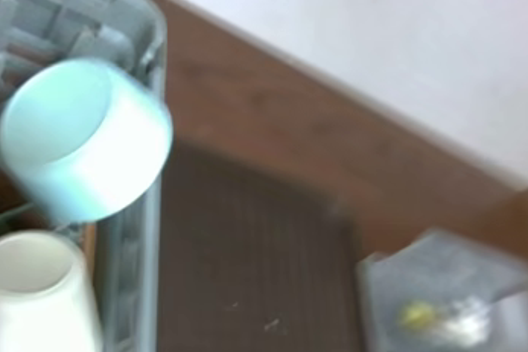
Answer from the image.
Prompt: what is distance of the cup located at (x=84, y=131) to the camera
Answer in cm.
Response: Depth: 31.4 centimeters.

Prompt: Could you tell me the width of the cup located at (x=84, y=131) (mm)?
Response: Just about 111 millimeters.

